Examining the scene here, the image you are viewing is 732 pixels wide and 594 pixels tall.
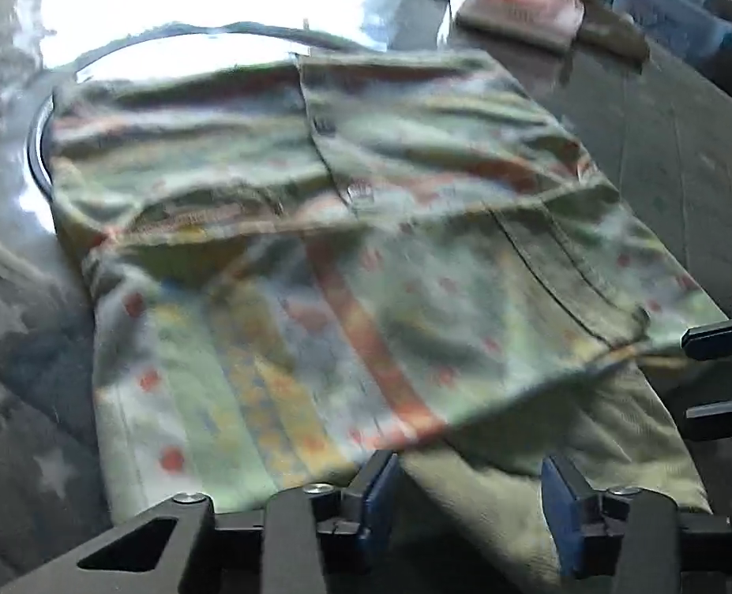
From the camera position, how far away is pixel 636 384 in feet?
0.739

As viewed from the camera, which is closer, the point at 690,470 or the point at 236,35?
the point at 690,470

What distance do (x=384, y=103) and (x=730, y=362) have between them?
27.1 cm

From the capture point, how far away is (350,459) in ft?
0.593

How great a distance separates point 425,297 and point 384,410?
2.27 inches

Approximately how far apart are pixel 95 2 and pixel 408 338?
18.14 inches

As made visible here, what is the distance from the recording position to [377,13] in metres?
0.514

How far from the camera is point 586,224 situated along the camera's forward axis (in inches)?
11.98

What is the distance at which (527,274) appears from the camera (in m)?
0.266

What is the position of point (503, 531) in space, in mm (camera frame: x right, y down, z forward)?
(41, 72, 167)

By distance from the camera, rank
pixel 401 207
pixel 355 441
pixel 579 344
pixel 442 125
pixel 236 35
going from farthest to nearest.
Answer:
pixel 236 35
pixel 442 125
pixel 401 207
pixel 579 344
pixel 355 441

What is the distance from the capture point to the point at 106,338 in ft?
0.645

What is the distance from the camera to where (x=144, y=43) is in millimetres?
405

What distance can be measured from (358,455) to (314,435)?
0.016 meters

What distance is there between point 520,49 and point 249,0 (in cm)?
26.4

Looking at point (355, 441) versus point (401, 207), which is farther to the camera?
point (401, 207)

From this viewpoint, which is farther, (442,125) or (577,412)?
(442,125)

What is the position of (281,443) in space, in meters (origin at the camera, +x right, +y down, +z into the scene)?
(-0.028, 0.046, 0.182)

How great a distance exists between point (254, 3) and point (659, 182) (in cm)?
38.4

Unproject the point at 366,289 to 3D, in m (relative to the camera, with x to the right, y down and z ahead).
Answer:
(0.000, -0.003, 0.235)

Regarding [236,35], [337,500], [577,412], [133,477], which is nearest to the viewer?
[337,500]

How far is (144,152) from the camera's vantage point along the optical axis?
30.5 cm

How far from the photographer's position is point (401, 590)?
0.563ft
